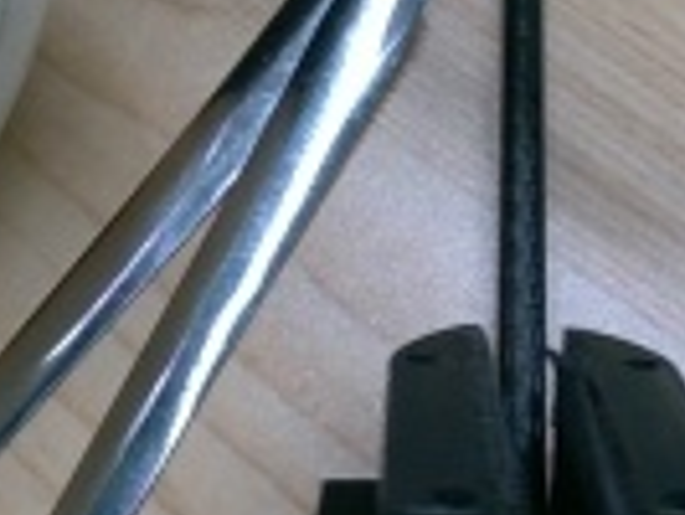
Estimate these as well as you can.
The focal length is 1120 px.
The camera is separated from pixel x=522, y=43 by 0.135m.
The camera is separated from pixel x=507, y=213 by 0.125m.
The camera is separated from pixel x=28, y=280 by 0.127m.
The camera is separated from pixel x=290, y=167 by 0.130m.
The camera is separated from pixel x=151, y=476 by 0.114m.
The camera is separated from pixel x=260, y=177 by 0.129m.
